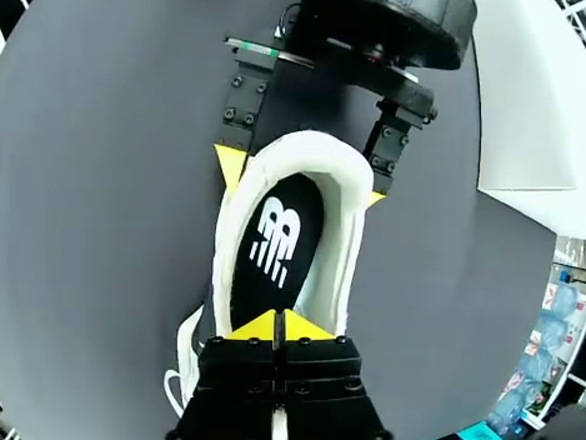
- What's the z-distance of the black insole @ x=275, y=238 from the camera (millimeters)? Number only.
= 176
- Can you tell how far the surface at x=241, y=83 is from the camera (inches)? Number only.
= 5.1
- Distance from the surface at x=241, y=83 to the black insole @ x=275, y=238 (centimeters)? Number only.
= 10.1
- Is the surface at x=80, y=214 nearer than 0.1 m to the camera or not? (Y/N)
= N
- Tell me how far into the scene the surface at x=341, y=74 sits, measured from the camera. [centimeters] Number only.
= 12.4
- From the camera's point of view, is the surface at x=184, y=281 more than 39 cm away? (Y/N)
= N
